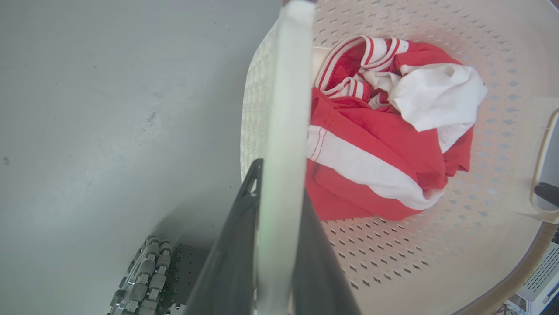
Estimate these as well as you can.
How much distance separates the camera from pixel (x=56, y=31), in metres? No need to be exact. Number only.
0.30
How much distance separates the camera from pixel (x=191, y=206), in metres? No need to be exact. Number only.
0.41
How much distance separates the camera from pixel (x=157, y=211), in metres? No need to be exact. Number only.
0.39
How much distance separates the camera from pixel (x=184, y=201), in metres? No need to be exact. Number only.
0.40
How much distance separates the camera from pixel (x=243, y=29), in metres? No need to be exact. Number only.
0.36
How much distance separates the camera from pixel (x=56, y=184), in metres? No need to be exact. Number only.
0.34
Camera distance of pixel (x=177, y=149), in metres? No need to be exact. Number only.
0.38
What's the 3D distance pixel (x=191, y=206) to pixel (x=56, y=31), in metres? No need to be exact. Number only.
0.35
